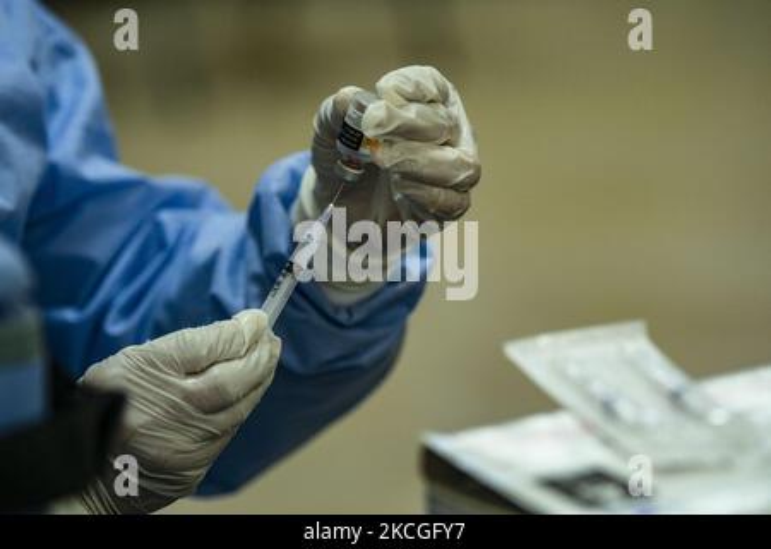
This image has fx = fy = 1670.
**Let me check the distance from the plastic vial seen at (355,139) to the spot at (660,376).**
Approximately 429 millimeters

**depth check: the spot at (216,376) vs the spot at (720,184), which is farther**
The spot at (720,184)

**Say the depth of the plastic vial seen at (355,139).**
Approximately 852 millimeters

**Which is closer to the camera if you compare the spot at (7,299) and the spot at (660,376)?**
The spot at (7,299)

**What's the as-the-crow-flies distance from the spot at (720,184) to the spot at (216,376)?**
Approximately 545 millimeters

